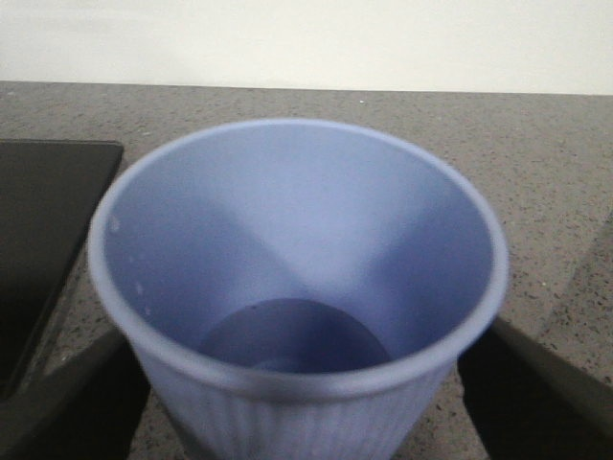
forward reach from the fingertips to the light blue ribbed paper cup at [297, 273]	0.037 meters
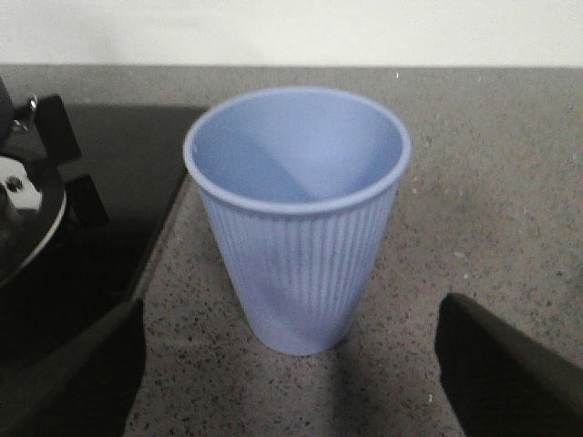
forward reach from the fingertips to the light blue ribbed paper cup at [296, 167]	0.111 meters
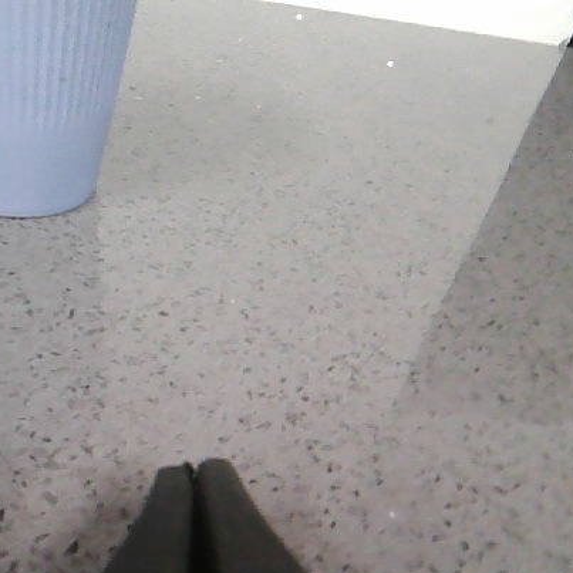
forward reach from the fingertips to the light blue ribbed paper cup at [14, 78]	0.112 meters
